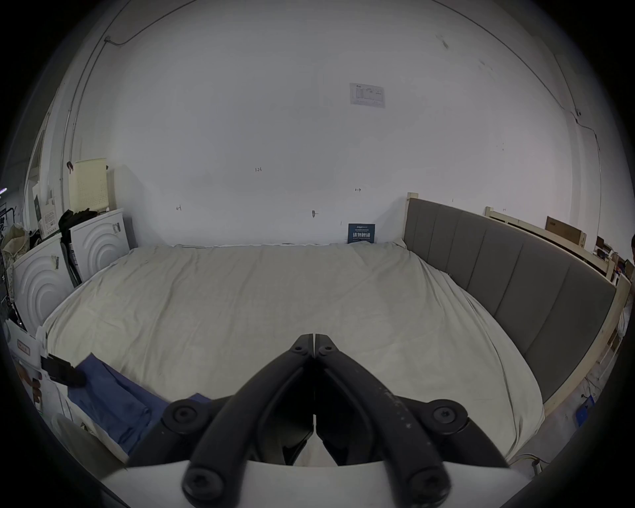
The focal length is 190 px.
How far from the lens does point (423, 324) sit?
448 mm

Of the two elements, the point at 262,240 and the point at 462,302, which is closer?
the point at 462,302

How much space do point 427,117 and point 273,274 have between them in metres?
1.376

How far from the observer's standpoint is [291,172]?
1.055 metres

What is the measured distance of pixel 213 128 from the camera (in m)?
0.913

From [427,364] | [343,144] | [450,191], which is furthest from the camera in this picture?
[450,191]

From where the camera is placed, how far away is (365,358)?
37.7 centimetres

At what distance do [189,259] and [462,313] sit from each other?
1.223m

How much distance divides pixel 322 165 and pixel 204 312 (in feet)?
3.200

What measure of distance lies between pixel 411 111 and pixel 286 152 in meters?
0.879

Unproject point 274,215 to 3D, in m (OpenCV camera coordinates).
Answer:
(-0.271, -0.246, 1.145)

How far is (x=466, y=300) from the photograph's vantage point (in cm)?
47.9

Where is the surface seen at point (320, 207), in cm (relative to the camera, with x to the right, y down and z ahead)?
(1.6, -29.1, 113.7)

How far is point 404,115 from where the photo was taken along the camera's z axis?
91.4 cm

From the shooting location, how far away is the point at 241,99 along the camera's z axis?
85.2 centimetres

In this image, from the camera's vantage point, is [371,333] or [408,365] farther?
[371,333]

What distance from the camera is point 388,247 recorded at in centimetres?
106.0

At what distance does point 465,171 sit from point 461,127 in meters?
0.351

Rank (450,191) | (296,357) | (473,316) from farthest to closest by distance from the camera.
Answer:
(450,191) → (473,316) → (296,357)

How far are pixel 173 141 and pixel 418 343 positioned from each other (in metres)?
1.712

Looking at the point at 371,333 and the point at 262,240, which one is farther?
the point at 262,240

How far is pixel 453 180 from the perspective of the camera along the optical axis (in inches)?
41.74

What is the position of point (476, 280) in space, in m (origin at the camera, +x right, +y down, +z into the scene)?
(0.528, 0.087, 0.477)
